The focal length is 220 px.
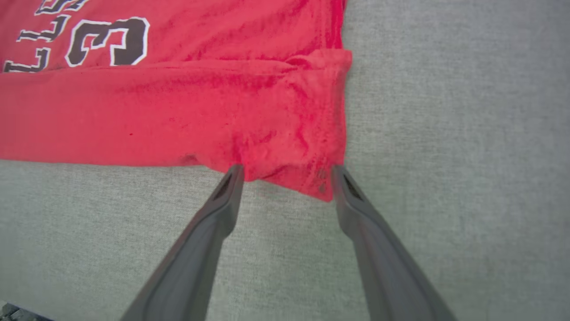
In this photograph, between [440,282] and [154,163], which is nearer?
[440,282]

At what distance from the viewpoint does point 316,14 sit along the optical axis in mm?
138

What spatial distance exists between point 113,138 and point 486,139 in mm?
240

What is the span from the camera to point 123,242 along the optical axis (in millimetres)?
144

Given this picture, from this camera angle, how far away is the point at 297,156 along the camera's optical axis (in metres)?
0.12

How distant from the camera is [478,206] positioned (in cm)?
11.8

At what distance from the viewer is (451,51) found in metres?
0.13

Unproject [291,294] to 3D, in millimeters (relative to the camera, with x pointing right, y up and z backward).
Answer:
(4, -80, -126)

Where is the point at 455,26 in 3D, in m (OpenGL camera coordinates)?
(0.111, 0.085, -0.136)

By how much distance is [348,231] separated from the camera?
0.08 metres

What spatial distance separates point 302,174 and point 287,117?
3.6 cm

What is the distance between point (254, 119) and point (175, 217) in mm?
81

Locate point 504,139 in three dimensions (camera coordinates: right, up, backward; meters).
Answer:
(0.128, 0.011, -0.121)

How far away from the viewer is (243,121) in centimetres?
13.7

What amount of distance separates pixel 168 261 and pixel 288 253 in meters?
0.08

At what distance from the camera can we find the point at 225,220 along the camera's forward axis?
8.2 cm

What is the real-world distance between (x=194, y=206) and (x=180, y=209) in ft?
0.03

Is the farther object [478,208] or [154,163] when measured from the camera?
[154,163]

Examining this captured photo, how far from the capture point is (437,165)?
0.12m

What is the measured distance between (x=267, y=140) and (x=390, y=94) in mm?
80
